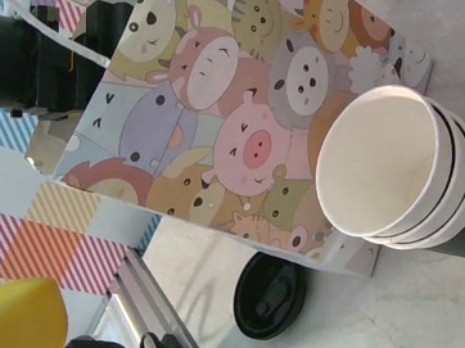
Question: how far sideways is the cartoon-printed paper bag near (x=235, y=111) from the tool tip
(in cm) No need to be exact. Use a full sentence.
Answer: To be in line with the cartoon-printed paper bag near (x=235, y=111), the fingertips should slide 5 centimetres left.

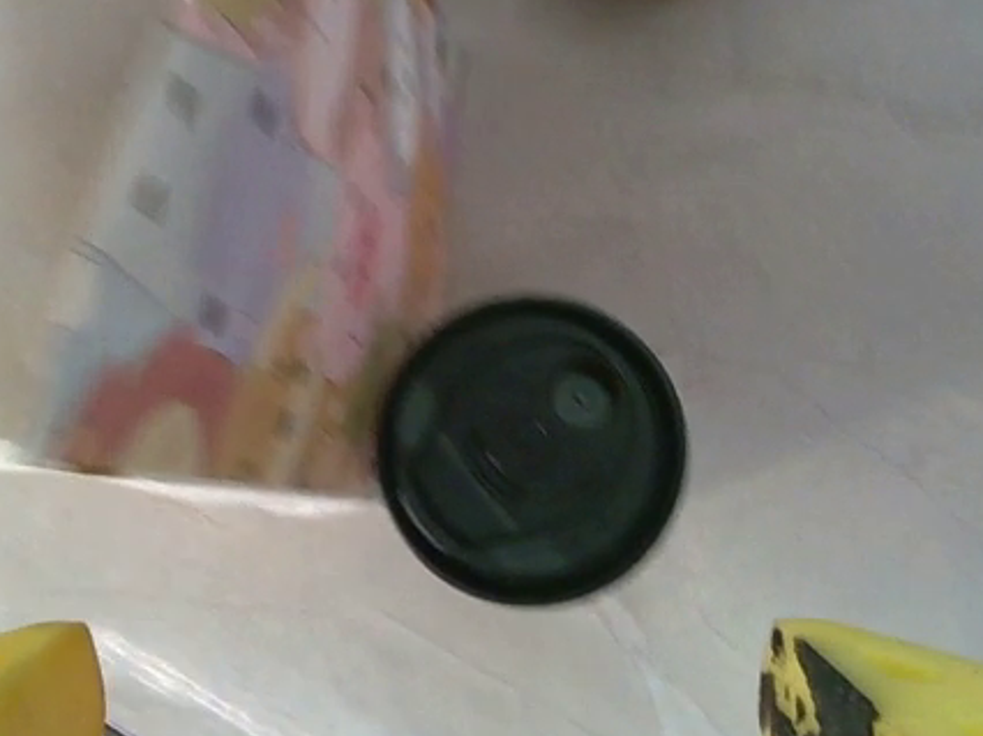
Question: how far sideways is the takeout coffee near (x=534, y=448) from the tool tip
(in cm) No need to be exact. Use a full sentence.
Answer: To be in line with the takeout coffee near (x=534, y=448), the fingertips should slide 3 centimetres right.

